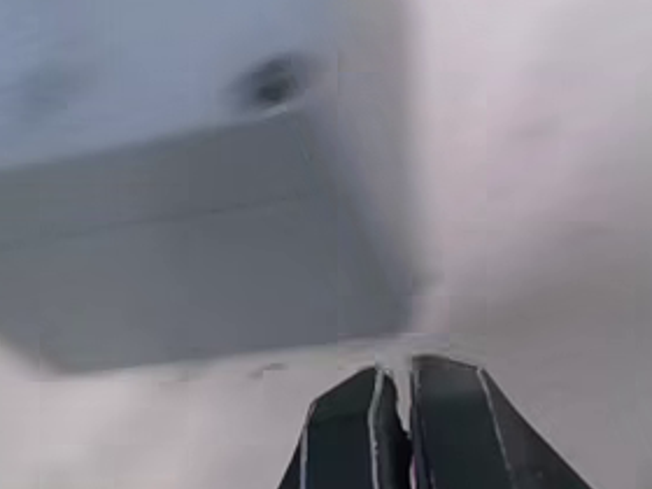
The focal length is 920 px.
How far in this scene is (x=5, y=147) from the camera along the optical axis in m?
0.10

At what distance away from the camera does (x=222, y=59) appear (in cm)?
10.0

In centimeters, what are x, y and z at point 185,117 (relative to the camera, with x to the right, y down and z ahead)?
(-1.5, -1.3, 9.8)

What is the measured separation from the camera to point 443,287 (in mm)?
139

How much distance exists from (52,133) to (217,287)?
0.103 feet

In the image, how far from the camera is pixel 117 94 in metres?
0.10

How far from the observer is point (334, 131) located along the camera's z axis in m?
0.10

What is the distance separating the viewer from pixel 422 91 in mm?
158

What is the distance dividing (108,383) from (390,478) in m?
0.08

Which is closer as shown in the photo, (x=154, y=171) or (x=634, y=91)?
(x=154, y=171)

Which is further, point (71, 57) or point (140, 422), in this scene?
point (140, 422)

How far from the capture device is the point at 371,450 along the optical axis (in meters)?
0.08

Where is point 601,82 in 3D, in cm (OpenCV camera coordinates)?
(4.6, -2.6, 15.2)

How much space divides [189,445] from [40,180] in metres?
0.05

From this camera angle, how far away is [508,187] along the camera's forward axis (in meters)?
0.14

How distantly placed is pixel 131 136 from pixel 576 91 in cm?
8.2

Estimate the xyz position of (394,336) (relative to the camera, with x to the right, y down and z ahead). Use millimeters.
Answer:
(10, 14, 137)

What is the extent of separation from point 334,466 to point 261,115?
1.48 inches

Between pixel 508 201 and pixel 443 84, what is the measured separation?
0.088 feet

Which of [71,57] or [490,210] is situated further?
[490,210]

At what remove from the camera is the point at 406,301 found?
132mm
